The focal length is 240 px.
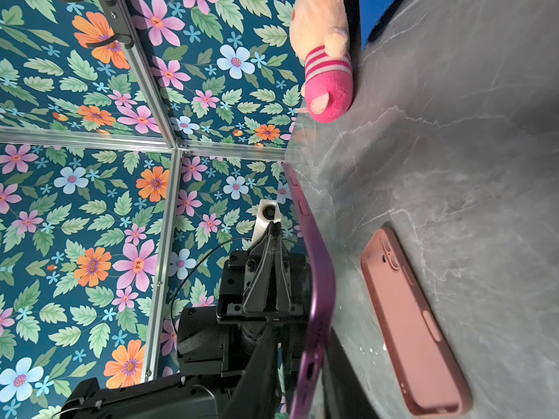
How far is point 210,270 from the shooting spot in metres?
0.788

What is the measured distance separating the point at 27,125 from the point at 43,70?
28.5 cm

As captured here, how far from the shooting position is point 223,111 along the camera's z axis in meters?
0.718

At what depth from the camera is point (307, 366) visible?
0.081 m

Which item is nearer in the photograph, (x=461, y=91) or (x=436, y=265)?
(x=461, y=91)

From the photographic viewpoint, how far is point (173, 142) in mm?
817

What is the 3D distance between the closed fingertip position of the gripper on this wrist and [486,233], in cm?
14.6

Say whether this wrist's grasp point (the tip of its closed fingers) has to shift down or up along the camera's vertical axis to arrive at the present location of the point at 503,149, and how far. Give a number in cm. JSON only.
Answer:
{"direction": "up", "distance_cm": 8.3}

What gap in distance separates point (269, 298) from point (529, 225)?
19.7 centimetres

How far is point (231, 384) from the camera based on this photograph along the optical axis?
30.1cm

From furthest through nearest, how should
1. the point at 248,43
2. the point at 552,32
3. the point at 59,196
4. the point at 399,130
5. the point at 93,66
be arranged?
the point at 59,196
the point at 93,66
the point at 248,43
the point at 399,130
the point at 552,32

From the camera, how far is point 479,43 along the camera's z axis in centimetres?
15.1

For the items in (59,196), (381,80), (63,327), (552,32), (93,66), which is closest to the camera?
(552,32)

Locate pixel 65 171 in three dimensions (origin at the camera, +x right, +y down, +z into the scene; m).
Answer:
(-0.678, -0.117, 0.800)

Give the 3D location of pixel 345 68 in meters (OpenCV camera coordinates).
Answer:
(0.088, -0.175, 0.299)

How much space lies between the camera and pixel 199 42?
0.521 m

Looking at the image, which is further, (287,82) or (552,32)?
(287,82)

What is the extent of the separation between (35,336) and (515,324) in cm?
98.0

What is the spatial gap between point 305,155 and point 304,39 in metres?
0.281

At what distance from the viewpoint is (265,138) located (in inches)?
33.19

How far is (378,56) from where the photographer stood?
0.895 ft

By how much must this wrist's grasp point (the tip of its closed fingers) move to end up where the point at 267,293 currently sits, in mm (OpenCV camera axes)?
(-16, 27, 131)

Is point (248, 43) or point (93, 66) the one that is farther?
point (93, 66)

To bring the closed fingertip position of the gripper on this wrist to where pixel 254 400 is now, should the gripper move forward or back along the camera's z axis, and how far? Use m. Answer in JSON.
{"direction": "back", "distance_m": 0.033}

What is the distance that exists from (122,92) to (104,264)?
1.528 ft

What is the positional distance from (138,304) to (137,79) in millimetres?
576

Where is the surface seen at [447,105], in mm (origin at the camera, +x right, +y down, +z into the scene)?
(135, -79, 177)
